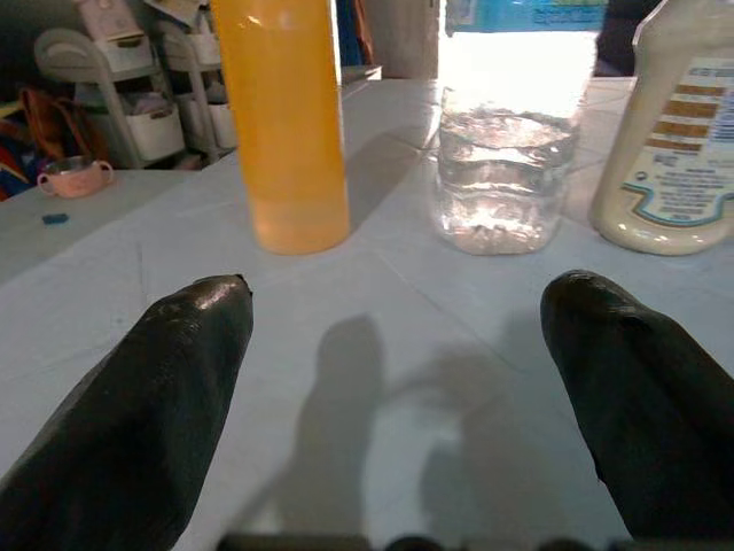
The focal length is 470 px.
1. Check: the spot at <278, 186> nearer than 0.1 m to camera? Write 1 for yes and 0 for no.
0
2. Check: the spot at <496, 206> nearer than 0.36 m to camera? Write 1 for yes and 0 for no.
1
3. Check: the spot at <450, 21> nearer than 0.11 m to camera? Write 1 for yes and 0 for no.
0
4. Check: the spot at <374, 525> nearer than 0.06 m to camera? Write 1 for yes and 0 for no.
0
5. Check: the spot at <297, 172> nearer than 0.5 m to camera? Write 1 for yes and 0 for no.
1
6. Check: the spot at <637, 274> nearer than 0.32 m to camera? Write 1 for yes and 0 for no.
1
